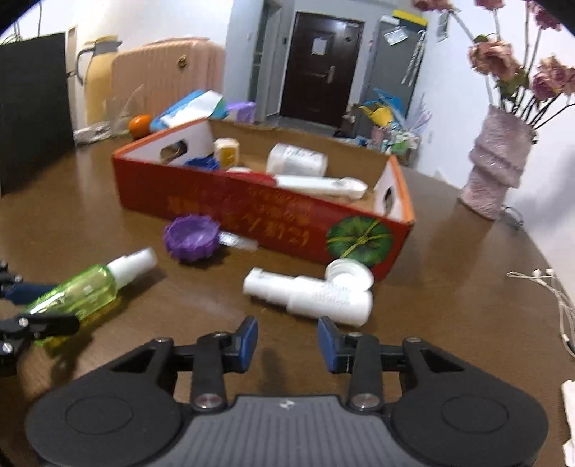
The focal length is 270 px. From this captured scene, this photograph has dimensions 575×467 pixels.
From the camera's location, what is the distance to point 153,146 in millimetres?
305

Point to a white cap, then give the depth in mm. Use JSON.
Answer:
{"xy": [349, 273], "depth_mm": 233}

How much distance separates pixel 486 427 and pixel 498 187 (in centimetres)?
58.9

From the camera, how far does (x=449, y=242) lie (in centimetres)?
34.7

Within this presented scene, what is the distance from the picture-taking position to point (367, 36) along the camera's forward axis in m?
3.146

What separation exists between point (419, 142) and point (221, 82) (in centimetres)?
173.8

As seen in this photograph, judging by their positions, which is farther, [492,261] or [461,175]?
[461,175]

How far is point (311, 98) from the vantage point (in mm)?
4114

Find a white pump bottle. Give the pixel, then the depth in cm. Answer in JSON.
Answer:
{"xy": [316, 298], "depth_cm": 19.3}

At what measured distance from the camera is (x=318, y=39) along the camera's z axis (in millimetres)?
3389

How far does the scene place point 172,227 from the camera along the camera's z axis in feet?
0.786

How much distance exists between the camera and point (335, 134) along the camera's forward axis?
3.827 meters

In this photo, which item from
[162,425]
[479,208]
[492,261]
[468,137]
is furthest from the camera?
[468,137]

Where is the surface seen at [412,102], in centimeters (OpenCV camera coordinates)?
(129.8, -164.5, 222.8)

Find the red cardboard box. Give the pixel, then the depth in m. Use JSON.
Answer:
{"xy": [251, 215], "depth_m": 0.244}

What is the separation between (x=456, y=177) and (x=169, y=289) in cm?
132.6

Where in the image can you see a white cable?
(553,290)

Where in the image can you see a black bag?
[32,107]

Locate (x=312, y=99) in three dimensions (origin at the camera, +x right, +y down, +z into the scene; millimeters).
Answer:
(412, -2830, 4119)

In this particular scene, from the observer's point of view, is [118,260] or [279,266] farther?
[279,266]

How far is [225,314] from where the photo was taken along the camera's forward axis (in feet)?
0.653

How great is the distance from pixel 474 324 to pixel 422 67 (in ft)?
9.520
